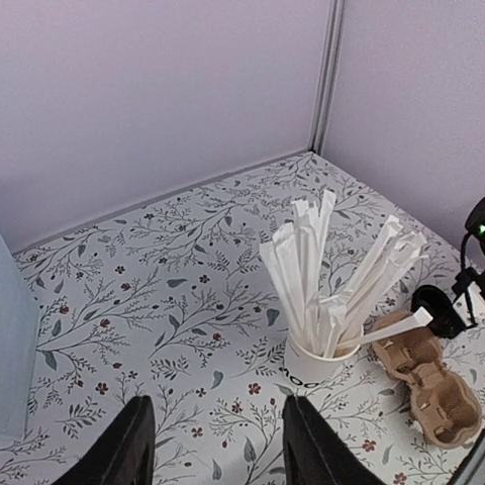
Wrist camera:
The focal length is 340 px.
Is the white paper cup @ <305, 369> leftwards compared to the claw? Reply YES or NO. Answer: NO
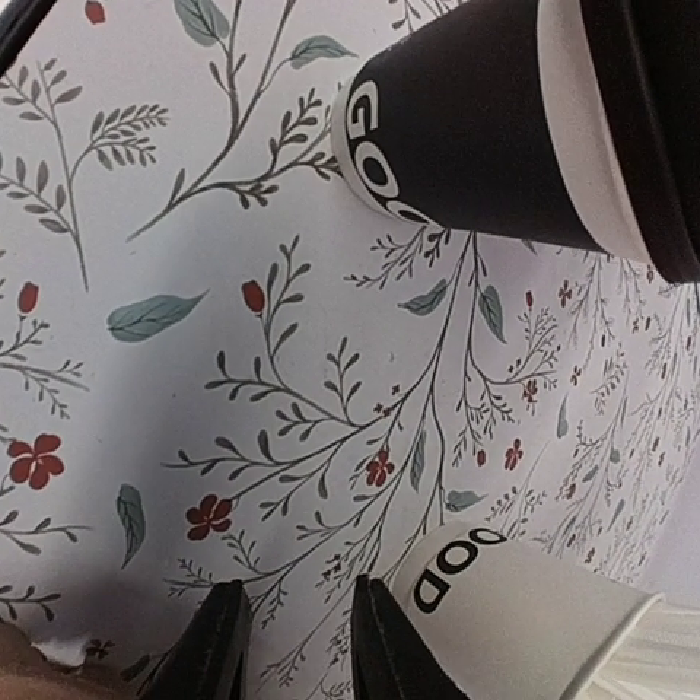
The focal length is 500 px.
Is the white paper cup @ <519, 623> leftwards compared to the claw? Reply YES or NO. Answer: NO
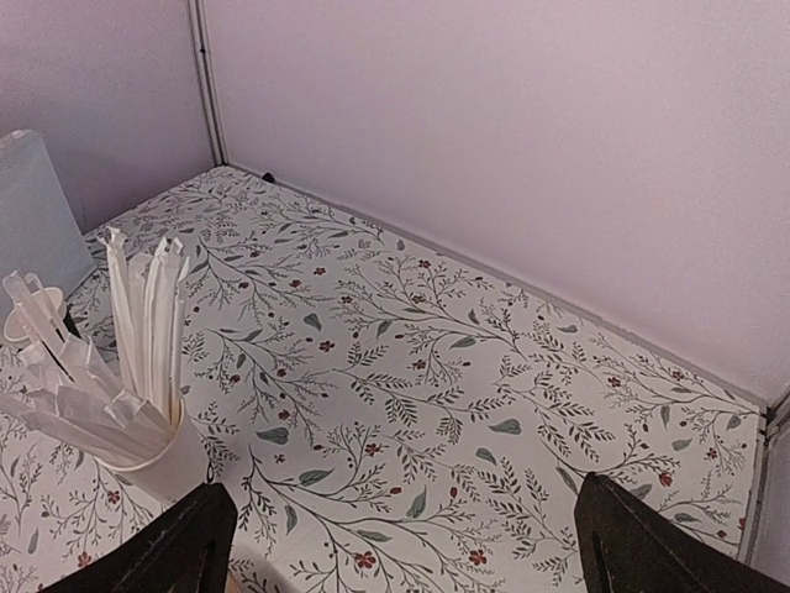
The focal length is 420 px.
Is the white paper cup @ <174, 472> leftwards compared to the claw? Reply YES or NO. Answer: YES
